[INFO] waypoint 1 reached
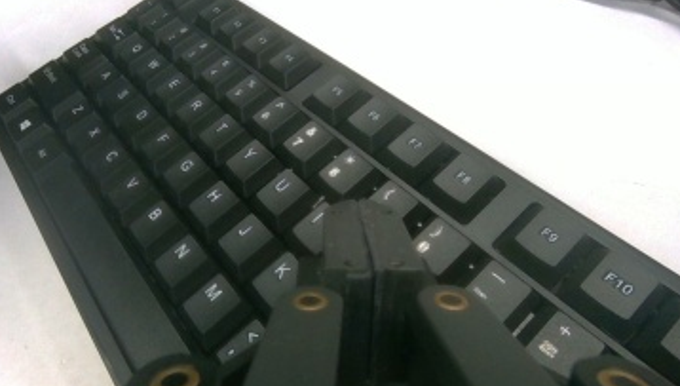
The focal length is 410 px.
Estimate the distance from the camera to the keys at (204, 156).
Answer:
Somewhere near 0.153 m.
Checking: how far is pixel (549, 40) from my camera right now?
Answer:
It's about 0.186 m away.
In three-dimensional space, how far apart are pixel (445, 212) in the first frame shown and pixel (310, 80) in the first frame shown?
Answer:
Roughly 0.076 m in a straight line.
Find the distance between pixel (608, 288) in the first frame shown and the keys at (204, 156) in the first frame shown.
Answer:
Around 0.133 m, point to point.
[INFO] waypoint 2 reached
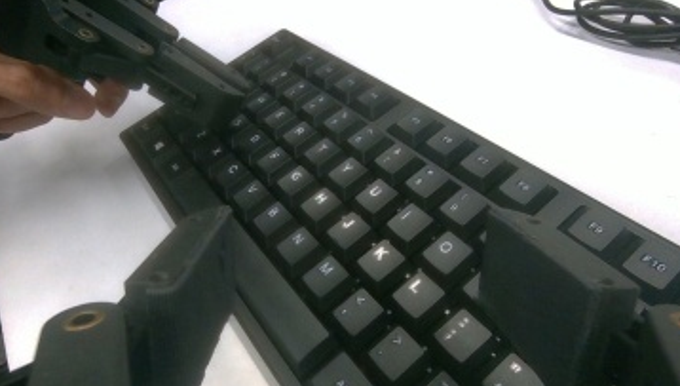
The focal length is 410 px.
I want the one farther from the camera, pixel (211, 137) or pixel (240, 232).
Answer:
Pixel (211, 137) is further.
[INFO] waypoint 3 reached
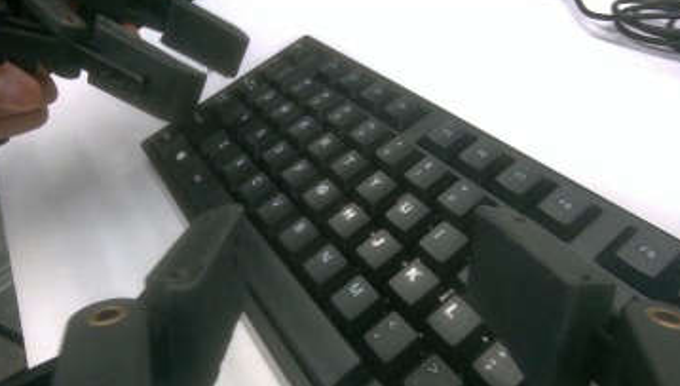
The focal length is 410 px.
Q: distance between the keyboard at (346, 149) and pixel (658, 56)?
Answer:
It's about 0.172 m.
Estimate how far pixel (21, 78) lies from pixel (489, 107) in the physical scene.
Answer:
roughly 0.222 m
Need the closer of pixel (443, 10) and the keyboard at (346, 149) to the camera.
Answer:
The keyboard at (346, 149) is nearer the lens.
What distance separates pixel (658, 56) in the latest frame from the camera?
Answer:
0.224 m.
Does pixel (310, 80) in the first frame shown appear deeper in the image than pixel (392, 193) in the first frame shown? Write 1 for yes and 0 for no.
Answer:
1
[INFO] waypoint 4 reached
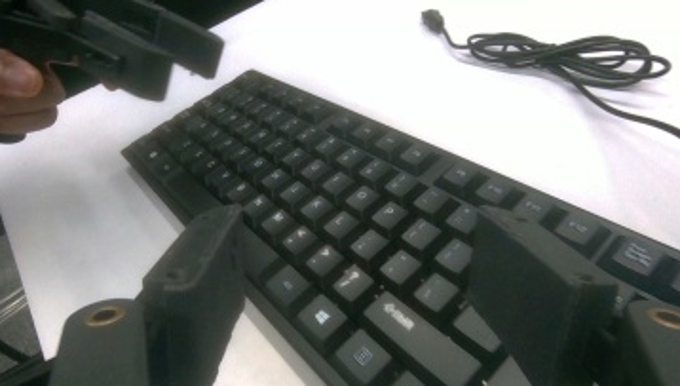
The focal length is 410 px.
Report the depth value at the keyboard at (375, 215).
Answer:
Estimated at 0.199 m.
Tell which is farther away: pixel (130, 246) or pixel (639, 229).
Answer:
Pixel (130, 246) sits farther back.
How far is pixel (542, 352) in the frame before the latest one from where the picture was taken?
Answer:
Around 0.075 m.
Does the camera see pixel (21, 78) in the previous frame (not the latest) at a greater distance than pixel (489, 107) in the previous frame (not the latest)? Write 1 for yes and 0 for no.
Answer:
0
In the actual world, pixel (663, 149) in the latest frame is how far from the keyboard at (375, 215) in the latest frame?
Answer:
I'd say 0.160 m.
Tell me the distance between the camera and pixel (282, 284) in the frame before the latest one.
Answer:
That's 0.158 m.
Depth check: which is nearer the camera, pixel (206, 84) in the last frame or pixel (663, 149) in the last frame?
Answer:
The nearer one is pixel (663, 149) in the last frame.
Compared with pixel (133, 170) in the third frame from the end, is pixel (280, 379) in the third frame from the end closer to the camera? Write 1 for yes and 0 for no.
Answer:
1
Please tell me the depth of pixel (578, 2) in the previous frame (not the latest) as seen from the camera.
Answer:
That's 0.256 m.
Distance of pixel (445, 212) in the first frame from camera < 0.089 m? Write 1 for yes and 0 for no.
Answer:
0
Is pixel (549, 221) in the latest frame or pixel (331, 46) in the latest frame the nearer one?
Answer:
I'd say pixel (549, 221) in the latest frame.
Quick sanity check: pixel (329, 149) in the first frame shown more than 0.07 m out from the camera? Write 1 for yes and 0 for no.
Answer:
1
